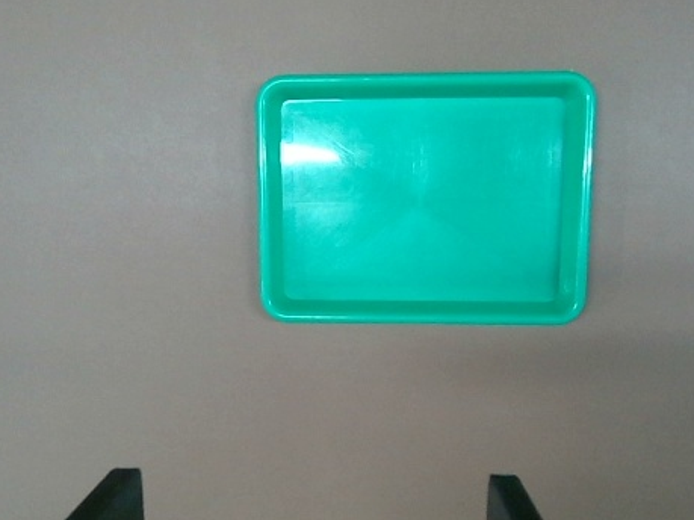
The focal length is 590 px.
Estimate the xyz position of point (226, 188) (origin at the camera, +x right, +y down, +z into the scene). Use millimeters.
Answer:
(-131, -77, 639)

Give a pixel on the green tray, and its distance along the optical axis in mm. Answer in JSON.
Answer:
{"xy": [318, 151], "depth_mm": 628}

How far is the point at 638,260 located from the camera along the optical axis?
0.616m

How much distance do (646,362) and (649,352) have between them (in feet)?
0.034

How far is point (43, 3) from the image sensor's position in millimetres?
631

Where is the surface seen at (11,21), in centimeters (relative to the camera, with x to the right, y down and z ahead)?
(-35.8, -25.4, 63.6)

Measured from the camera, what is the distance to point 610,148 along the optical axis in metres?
0.607

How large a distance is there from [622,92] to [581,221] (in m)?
0.139

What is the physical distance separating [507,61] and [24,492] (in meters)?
0.738

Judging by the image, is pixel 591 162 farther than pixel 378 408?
No

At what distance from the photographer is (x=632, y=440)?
63.5cm

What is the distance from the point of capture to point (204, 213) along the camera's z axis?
25.31 inches

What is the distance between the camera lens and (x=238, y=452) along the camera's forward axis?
2.193 feet

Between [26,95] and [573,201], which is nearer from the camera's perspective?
[573,201]

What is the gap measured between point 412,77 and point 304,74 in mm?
113

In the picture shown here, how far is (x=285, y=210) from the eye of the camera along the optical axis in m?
0.637

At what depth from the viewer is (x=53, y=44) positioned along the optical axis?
635mm
